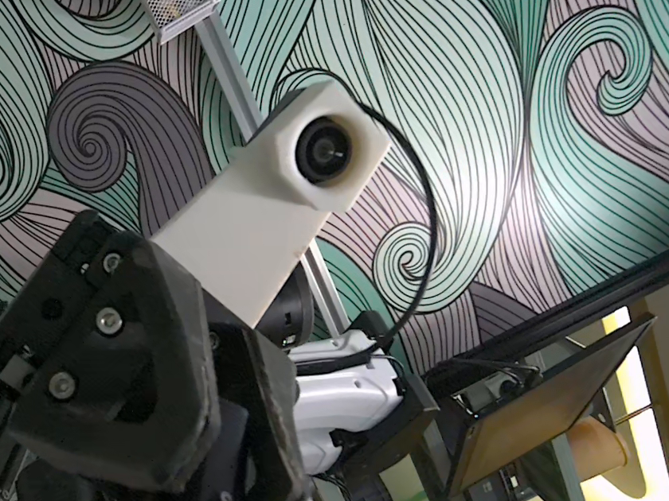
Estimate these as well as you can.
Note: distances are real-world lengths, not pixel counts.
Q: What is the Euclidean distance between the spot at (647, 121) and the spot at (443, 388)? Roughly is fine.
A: About 40 centimeters
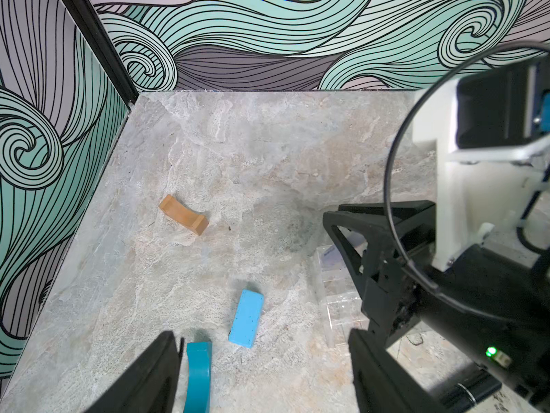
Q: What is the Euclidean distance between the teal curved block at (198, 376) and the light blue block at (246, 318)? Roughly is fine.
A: About 8 centimeters
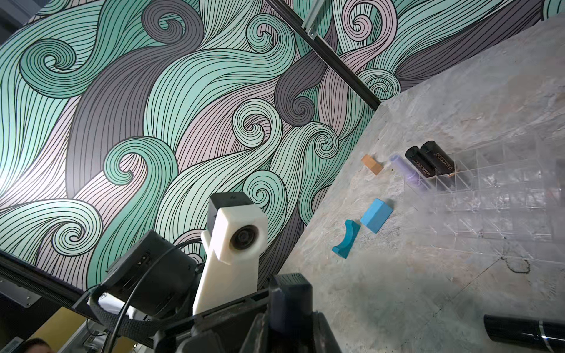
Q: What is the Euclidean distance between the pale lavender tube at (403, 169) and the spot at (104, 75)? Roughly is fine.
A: About 75 centimeters
